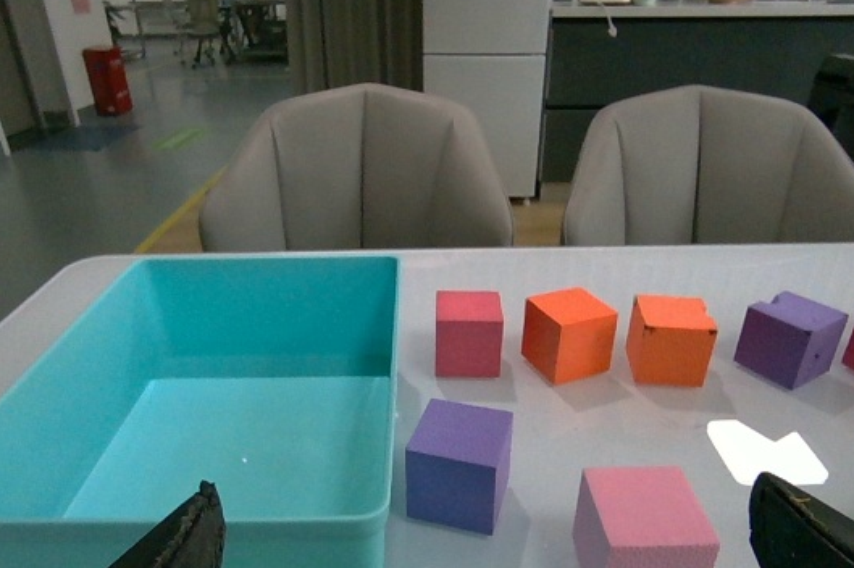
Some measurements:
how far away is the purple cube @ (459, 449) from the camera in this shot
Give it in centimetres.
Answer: 40.1
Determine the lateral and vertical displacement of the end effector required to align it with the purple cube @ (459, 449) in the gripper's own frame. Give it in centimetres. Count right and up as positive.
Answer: 2.2, -18.7
